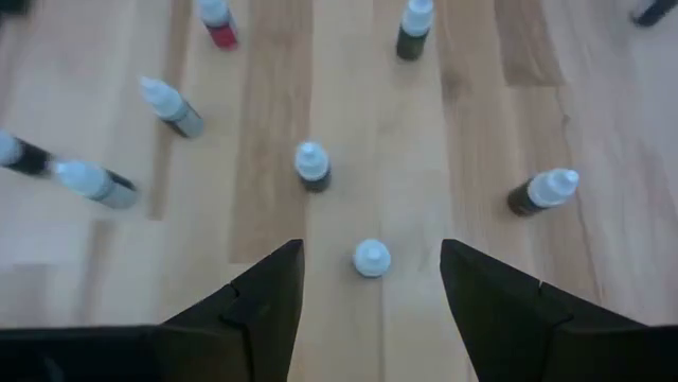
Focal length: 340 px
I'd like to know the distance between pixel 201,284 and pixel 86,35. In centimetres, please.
They're about 20.7 centimetres apart.
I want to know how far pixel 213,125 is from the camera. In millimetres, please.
228 millimetres or so.
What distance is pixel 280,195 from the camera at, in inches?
8.4 inches, roughly.
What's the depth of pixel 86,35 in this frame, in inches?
Maybe 9.9 inches.
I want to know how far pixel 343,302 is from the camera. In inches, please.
Roughly 7.6 inches from the viewpoint.
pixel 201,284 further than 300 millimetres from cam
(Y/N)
N.
